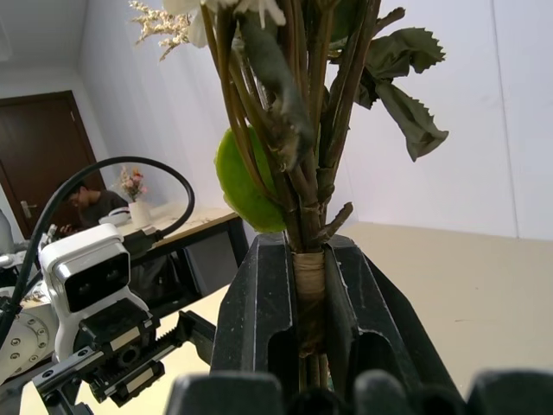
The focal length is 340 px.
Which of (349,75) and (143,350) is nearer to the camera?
(349,75)

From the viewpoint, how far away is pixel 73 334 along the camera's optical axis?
0.758 ft

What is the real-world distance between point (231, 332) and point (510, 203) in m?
0.727

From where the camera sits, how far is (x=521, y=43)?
545 millimetres

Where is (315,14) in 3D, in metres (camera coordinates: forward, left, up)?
(0.073, -0.009, 0.042)

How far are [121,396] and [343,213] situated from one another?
21.0cm

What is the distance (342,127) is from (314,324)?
46 mm

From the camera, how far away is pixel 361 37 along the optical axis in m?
0.079

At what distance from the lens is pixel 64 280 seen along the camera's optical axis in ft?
0.682

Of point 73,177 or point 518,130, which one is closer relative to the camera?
point 73,177

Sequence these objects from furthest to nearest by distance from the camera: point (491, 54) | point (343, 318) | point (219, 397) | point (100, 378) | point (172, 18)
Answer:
point (491, 54)
point (100, 378)
point (172, 18)
point (343, 318)
point (219, 397)

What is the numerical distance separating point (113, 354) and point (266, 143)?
205 millimetres

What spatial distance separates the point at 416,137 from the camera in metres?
0.094

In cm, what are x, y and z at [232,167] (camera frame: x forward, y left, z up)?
(8.1, 0.9, 0.9)

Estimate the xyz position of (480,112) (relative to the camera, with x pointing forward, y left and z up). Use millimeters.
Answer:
(625, -386, 175)

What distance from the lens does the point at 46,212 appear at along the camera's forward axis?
0.777 ft

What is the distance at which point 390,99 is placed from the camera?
0.096 m

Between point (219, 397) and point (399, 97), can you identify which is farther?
point (399, 97)

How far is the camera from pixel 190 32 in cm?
7.5

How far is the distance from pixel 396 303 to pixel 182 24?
0.266ft

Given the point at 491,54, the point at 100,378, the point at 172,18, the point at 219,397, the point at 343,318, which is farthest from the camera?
the point at 491,54

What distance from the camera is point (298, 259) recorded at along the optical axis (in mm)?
79

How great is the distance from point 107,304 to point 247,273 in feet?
0.688
